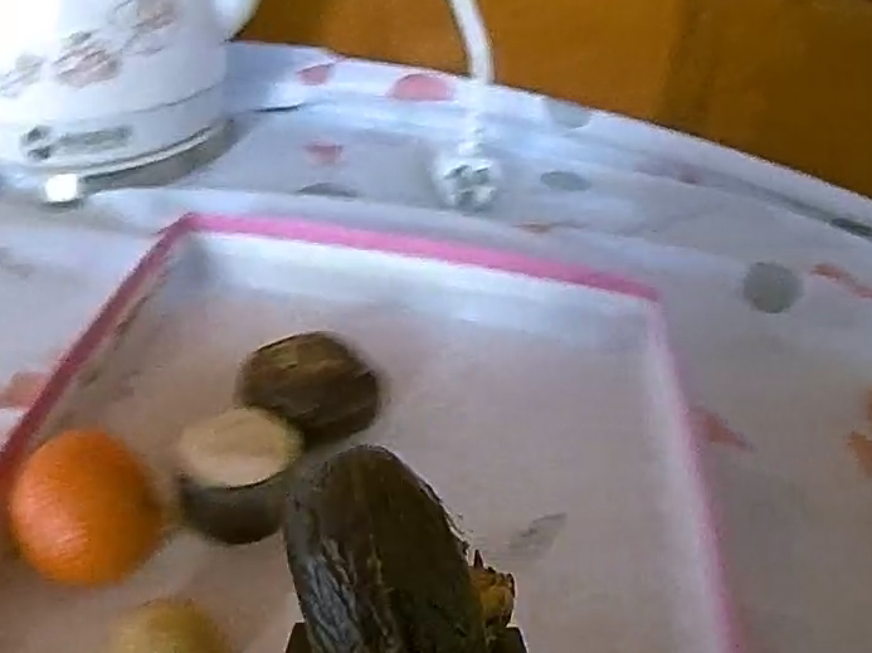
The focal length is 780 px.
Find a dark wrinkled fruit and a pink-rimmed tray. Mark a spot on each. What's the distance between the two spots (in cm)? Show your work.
Dark wrinkled fruit: at (376, 556), depth ≈ 9.7 cm
Pink-rimmed tray: at (536, 403), depth ≈ 26.6 cm
Offset in the image plane ≈ 5.8 cm
Depth offset = 26.6 - 9.7 = 16.9 cm
Distance = sqrt(offset in the image plane^2 + depth offset^2) = sqrt(5.8^2 + 16.9^2) = 17.9 cm
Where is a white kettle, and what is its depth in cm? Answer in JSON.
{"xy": [103, 5], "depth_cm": 30.3}
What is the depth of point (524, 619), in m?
0.200
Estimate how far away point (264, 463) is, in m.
0.199
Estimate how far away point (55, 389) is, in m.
0.210
